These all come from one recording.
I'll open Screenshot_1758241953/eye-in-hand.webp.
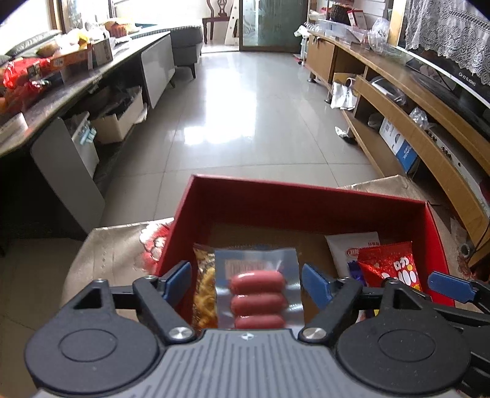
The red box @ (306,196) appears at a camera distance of 226 mm.
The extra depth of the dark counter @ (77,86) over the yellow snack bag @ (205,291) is 188 mm.
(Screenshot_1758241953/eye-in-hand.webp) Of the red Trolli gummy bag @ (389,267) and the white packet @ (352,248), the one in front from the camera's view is the red Trolli gummy bag.
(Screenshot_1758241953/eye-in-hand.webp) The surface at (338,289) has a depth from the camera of 97 mm.
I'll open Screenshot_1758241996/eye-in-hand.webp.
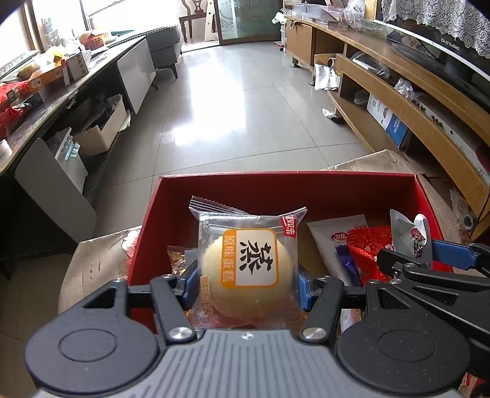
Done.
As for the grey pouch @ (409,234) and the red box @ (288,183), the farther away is the red box.
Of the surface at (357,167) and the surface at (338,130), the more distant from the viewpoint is the surface at (338,130).
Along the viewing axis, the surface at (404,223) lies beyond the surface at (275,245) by 22 mm.
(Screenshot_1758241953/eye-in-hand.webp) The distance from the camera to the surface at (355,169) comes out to 753 mm.
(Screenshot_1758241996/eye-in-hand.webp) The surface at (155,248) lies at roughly 194 mm from the camera.
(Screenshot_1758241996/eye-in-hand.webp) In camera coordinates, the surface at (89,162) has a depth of 599 mm.
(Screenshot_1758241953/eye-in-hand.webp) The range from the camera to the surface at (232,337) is 58 mm.
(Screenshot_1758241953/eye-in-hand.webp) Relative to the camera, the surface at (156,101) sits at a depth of 878 mm.
